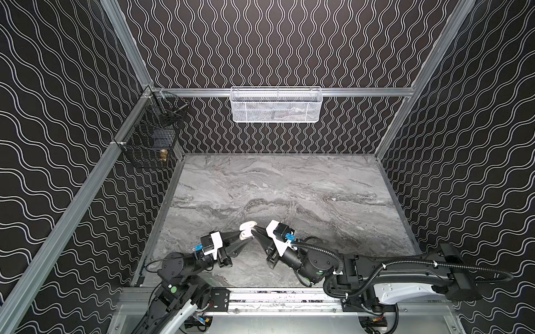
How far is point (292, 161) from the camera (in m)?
1.199
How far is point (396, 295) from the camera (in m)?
0.580
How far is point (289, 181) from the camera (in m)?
1.105
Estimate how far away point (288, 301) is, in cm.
76.9
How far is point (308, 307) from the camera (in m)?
0.751
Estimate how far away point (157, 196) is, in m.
1.030
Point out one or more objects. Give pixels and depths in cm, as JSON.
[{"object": "small brass object", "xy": [163, 152], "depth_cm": 83.4}, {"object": "black wire basket", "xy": [155, 124], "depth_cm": 101.8}]
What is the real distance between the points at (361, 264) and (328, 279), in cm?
8.5
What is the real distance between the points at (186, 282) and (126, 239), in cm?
42.9
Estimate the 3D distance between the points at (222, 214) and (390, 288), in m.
0.702
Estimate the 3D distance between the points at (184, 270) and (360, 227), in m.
0.764
